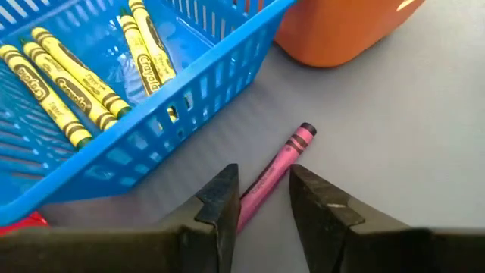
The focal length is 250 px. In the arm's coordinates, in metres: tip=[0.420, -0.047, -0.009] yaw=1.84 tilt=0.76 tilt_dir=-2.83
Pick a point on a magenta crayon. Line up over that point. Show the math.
Magenta crayon: at (276, 164)
Going straight down, the gripper lands at: (266, 179)
Offset right in the image ≈ 0.004 m
Offset up in the image ≈ 0.004 m
Image right, in the arm's axes = (cos(yaw), sin(yaw)) = (cos(1.84), sin(1.84)) = (-0.266, 0.964)
Image up, in the arm's axes = (-sin(yaw), cos(yaw)) = (-0.964, -0.266)
Move = offset right × image right + offset up × image up = 0.004 × (-0.266, 0.964) + 0.004 × (-0.964, -0.266) = (-0.005, 0.003) m
New position = tip + move = (0.420, -0.047) + (-0.005, 0.003) = (0.415, -0.044) m
Length of the move = √((-0.005)² + 0.003²) = 0.006 m
Already lined up (within 0.02 m)? 0.006 < 0.02, so yes
